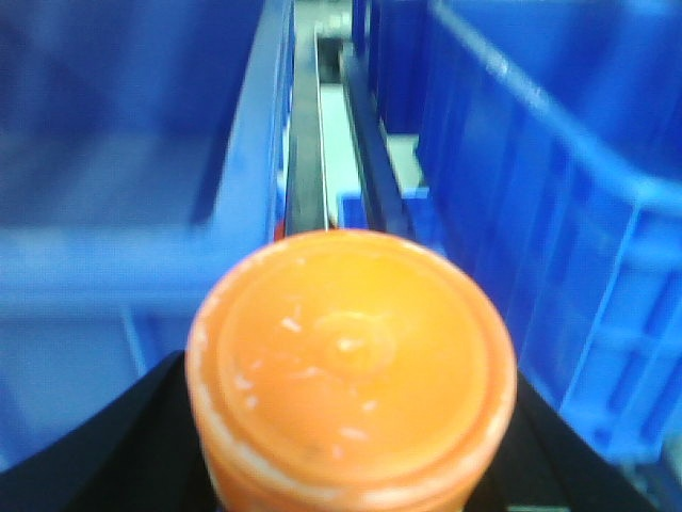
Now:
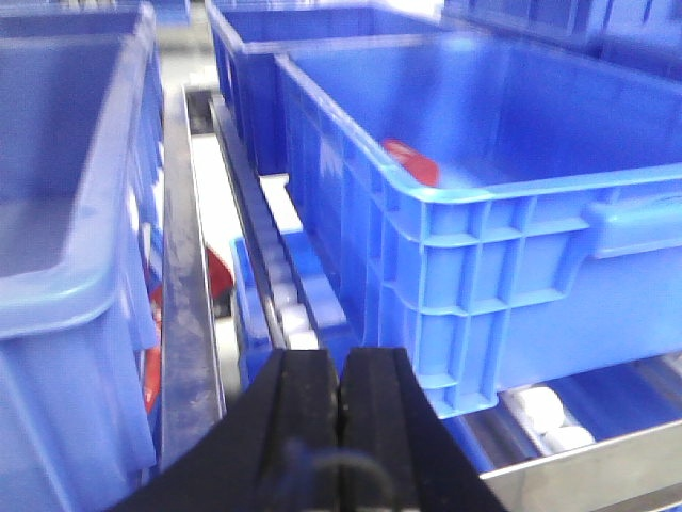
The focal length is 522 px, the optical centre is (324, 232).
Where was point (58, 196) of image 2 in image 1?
[185, 133]
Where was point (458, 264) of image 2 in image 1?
[657, 286]
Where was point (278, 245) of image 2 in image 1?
[402, 214]
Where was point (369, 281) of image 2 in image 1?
[519, 279]
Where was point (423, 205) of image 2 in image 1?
[636, 206]
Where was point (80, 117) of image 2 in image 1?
[216, 53]
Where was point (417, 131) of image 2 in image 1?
[575, 103]
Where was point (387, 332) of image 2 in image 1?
[534, 341]
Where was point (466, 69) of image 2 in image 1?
[650, 36]
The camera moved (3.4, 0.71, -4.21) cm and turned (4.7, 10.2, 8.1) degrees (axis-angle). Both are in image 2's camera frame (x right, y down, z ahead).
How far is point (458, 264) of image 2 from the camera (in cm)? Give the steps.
Match in image 1: (657, 286)
Lens distortion: small
With the camera's turn undone = (657, 286) rotated by (-4.7, -10.2, -8.1) degrees = (547, 285)
Disparity in x = 547 - 458 = 89 px
Pixels from centre = 547 - 324 = 223 px
Depth = (focal length × move right - pixels from centre × move ahead) / disparity = (522 × 3.4 - 223 × (-4.21)) / 89 = (1774.8 - (-938.83)) / 89 = 2713.63 / 89 = 30.5 cm
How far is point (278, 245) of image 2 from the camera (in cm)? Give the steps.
Match in image 1: (402, 214)
Lens distortion: small
With the camera's turn undone = (402, 214) rotated by (-4.7, -10.2, -8.1) degrees = (308, 253)
Disparity in x = 308 - 278 = 30 px
Pixels from centre = 308 - 324 = -16 px
Depth = (focal length × move right - pixels from centre × move ahead) / disparity = (522 × 3.4 - (-16) × (-4.21)) / 30 = (1774.8 - 67.36) / 30 = 1707.44 / 30 = 56.9 cm
